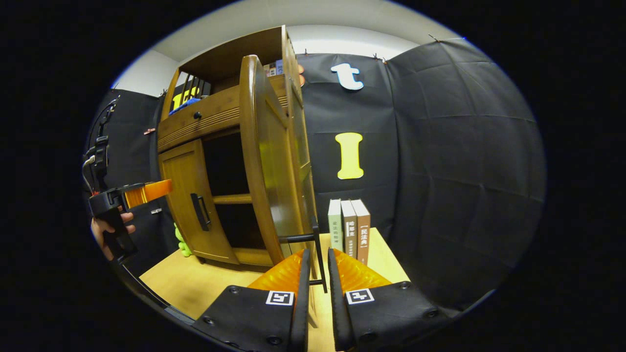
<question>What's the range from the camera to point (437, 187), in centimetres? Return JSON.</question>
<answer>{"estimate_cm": 68.4}</answer>
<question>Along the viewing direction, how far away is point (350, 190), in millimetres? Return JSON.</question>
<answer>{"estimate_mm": 996}</answer>
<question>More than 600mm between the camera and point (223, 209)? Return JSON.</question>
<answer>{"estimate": false}</answer>
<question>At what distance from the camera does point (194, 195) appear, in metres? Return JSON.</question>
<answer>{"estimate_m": 0.382}</answer>
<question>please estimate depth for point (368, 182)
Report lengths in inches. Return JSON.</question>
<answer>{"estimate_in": 39.1}</answer>
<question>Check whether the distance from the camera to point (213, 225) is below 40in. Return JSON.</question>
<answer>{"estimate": true}</answer>
